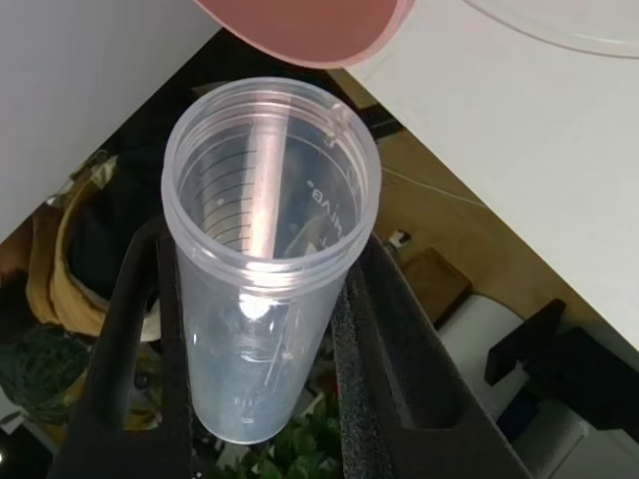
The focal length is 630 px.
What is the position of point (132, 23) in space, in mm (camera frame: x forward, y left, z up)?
(543, 165, 191)

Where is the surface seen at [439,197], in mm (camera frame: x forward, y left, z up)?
(2105, -366, 132)

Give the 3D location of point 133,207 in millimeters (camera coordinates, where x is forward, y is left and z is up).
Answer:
(945, 287, 50)

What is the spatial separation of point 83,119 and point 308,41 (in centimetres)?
43.8

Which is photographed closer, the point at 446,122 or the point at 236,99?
the point at 236,99

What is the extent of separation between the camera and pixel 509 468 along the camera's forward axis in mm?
77

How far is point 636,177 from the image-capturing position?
0.295m

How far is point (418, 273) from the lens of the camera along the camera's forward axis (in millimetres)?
2313

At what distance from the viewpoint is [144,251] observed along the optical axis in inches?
4.44

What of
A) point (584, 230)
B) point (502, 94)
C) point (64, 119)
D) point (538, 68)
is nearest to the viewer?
point (538, 68)

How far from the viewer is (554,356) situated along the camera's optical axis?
1.941 metres

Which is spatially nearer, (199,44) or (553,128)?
(553,128)

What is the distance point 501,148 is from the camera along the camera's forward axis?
0.345m

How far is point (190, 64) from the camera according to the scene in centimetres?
98.6

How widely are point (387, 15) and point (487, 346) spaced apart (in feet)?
6.730

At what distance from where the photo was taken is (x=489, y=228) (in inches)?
79.46

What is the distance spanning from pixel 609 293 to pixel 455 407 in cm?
32.2

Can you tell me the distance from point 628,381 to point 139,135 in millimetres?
1551

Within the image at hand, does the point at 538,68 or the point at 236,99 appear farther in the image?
the point at 538,68

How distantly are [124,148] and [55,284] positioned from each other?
0.284m

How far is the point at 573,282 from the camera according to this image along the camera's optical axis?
39.4 cm

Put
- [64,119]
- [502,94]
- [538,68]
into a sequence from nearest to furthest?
[538,68], [502,94], [64,119]

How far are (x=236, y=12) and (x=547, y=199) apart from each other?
0.630 ft
